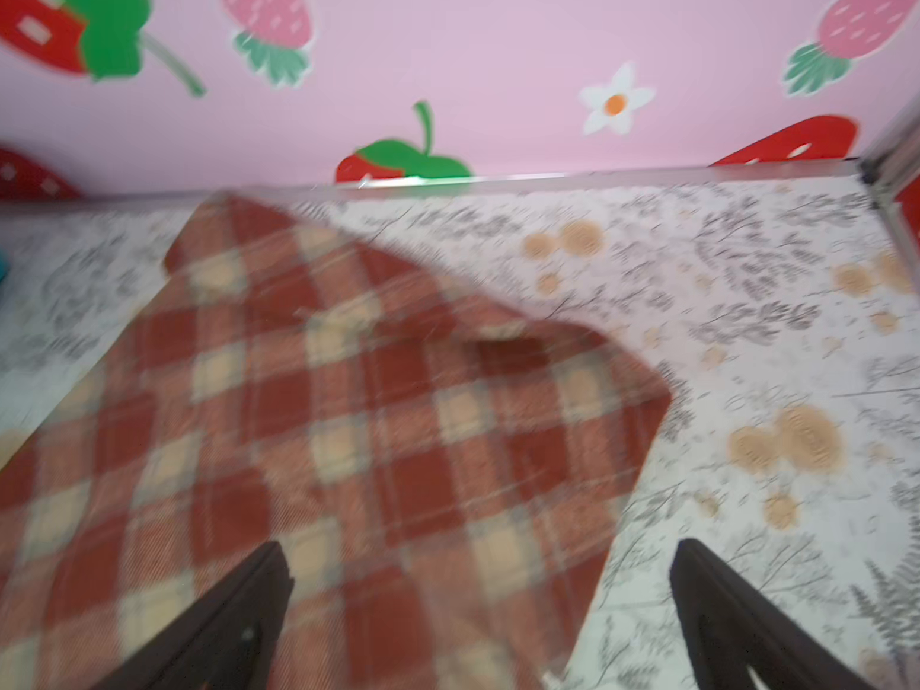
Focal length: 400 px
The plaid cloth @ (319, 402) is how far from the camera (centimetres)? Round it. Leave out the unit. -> 31
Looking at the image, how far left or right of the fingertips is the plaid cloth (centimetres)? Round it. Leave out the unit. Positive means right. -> -12
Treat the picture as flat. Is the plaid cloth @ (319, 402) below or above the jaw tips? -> above
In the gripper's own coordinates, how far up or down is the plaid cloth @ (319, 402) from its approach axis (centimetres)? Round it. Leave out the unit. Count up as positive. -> -9
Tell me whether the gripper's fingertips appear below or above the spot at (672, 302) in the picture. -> below
